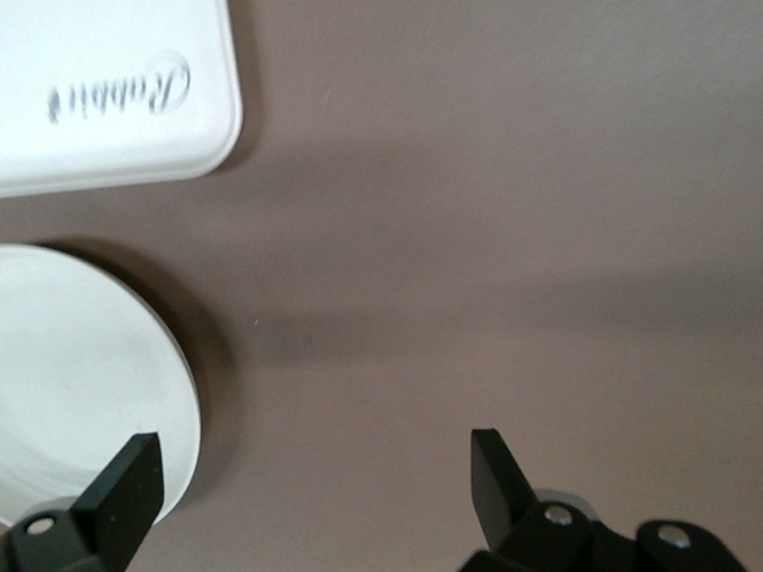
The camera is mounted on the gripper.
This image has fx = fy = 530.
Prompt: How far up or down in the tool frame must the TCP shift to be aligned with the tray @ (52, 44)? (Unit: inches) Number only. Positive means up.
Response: 6.2

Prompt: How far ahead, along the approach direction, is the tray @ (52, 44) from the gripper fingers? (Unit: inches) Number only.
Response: 5.5

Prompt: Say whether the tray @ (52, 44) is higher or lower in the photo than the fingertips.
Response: higher

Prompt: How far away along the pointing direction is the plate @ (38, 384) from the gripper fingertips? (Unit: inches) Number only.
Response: 6.9

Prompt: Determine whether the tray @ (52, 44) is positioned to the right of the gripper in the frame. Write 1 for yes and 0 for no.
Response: 0

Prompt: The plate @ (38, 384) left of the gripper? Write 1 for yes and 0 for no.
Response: 1

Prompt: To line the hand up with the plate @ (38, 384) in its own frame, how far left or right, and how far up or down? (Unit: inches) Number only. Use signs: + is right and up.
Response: -7.6, -2.0

